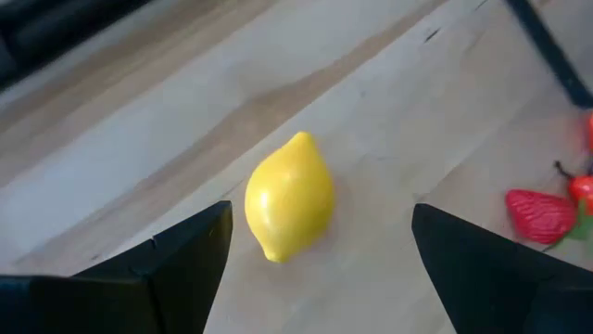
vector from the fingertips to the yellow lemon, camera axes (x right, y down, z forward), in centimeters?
(-1.4, -0.8, 2.6)
